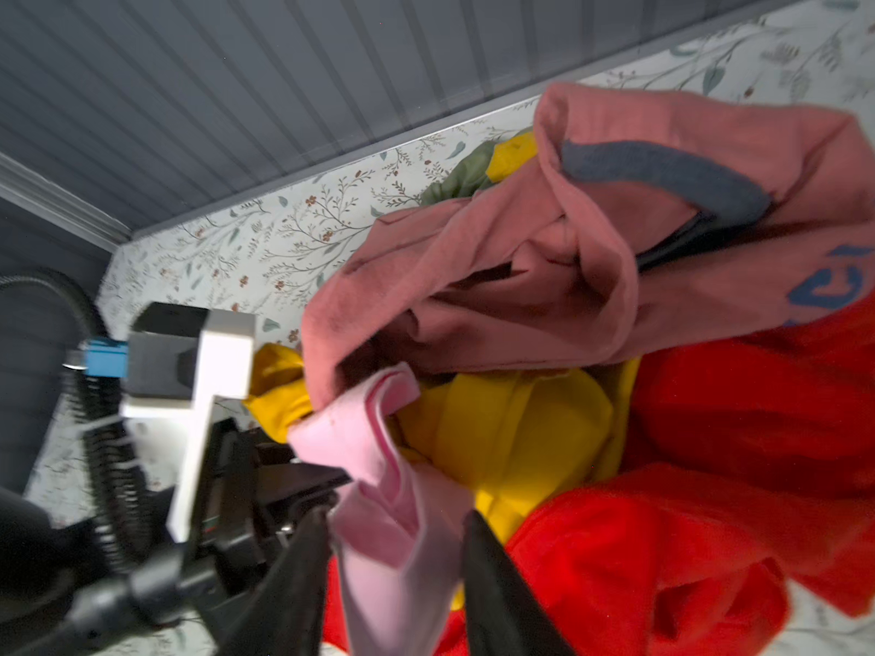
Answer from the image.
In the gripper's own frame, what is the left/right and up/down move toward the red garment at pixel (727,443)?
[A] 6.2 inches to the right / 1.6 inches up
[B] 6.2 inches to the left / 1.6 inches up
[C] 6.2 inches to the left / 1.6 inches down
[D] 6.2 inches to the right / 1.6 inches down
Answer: D
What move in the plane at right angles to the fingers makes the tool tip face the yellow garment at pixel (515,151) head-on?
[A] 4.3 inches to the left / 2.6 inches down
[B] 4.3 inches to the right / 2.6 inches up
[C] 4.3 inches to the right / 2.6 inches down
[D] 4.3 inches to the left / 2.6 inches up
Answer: B
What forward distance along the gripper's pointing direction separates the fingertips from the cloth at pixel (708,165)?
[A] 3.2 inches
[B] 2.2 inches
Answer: A
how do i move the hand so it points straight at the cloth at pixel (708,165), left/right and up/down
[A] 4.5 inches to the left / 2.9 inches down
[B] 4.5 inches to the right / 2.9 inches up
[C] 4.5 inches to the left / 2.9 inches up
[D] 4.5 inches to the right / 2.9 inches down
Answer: B
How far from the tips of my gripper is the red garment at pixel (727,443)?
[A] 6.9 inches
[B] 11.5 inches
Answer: A
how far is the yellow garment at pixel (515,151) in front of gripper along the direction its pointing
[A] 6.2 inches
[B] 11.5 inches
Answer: B
